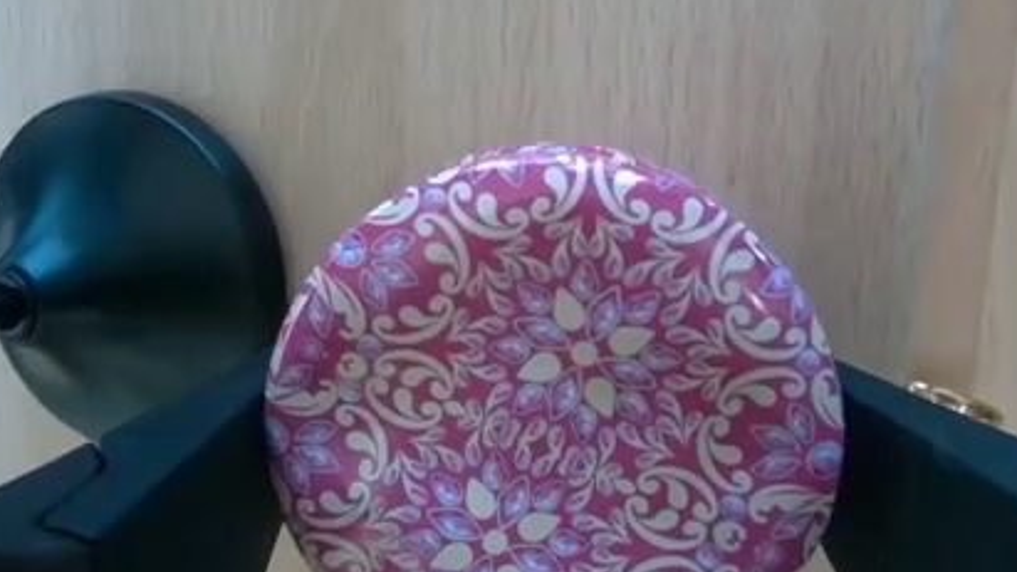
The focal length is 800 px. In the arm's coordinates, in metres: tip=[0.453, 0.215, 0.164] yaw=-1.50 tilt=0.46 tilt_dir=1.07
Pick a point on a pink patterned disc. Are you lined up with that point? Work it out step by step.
Pink patterned disc: at (550, 407)
Where the gripper would land: (539, 383)
Offset right in the image ~ 0.008 m
Offset up in the image ~ 0.004 m
Image right, in the arm's axes = (cos(yaw), sin(yaw)) = (cos(-1.50), sin(-1.50)) = (0.071, -0.997)
Image up, in the arm's axes = (-sin(yaw), cos(yaw)) = (0.997, 0.071)
Move = offset right * image right + offset up * image up = 0.008 * (0.071, -0.997) + 0.004 * (0.997, 0.071) = (0.005, -0.008) m
Target = tip + move = (0.453, 0.215) + (0.005, -0.008) = (0.458, 0.207) m
Distance to move = sqrt(0.005**2 + (-0.008)**2) = 0.009 m
Lined up (within 0.02 m)? 0.009 < 0.02, so yes
